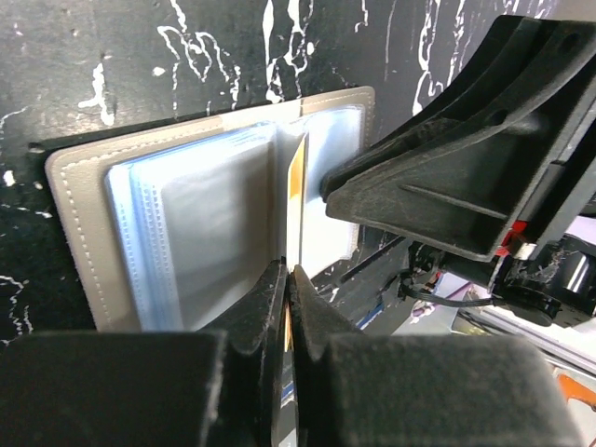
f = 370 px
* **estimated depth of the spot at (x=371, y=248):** 11in
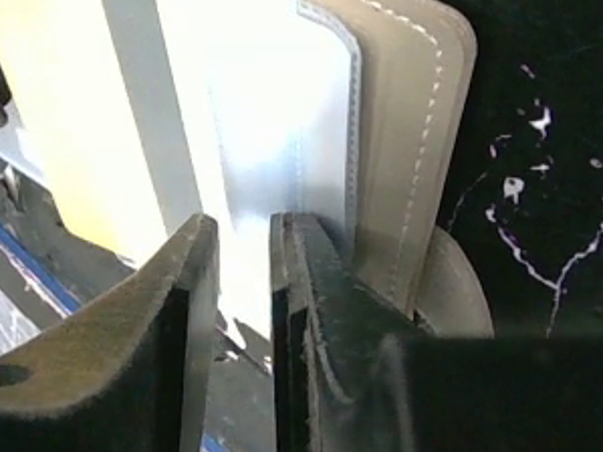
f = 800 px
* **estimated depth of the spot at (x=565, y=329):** 5in
